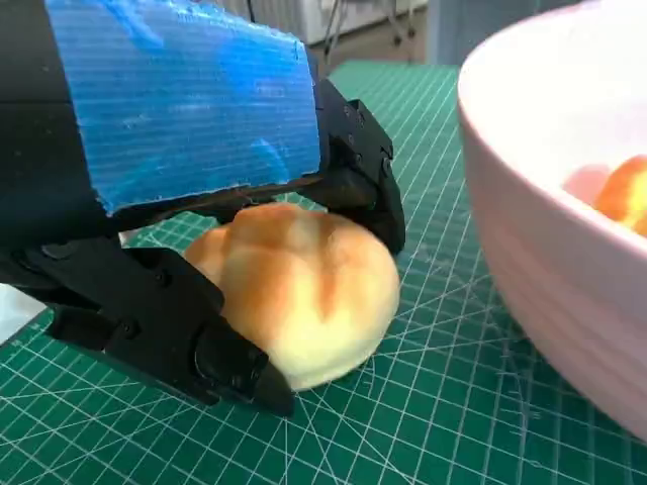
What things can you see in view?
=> Bread roll, pink bowl with an orange item inside, green gridded mat, black gripper with blue tape
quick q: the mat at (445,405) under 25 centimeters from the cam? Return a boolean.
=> True
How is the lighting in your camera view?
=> Bright, with the bowl's interior overexposed
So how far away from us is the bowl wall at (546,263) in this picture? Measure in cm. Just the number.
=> 8
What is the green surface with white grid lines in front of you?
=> It is a cutting mat.
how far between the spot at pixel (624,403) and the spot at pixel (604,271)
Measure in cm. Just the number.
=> 4
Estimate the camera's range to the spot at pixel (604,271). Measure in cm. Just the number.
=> 7
